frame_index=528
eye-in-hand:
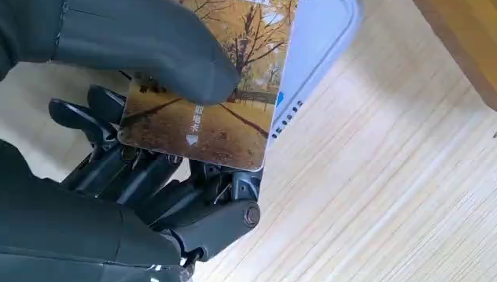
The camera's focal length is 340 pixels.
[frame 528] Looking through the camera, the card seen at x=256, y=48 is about 12.3 centimetres away.
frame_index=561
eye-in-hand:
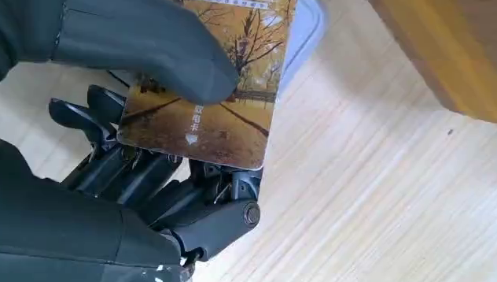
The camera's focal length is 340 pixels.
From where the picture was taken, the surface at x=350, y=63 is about 21.4 centimetres away.
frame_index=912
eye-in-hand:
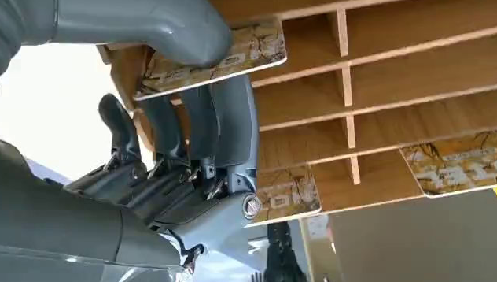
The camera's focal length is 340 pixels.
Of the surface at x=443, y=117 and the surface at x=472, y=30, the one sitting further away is the surface at x=443, y=117.
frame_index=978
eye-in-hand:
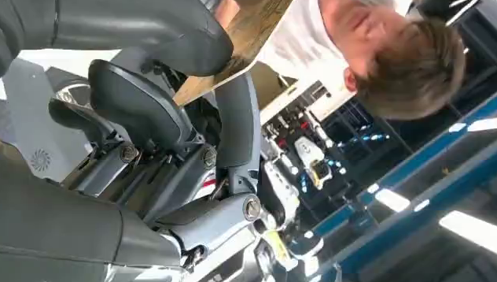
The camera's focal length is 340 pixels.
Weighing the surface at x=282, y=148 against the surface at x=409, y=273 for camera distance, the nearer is the surface at x=409, y=273.
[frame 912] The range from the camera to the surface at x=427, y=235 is 29.2 centimetres.
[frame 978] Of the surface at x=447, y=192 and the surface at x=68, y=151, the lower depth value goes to the surface at x=68, y=151.
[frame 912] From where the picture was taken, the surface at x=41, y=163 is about 36.9 centimetres away.
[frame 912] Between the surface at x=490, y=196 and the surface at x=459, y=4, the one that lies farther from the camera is the surface at x=490, y=196.
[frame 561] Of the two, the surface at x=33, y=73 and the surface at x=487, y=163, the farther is the surface at x=487, y=163.
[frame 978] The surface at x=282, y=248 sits 207.6 centimetres from the camera.
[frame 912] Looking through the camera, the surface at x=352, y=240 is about 30.7 centimetres away.
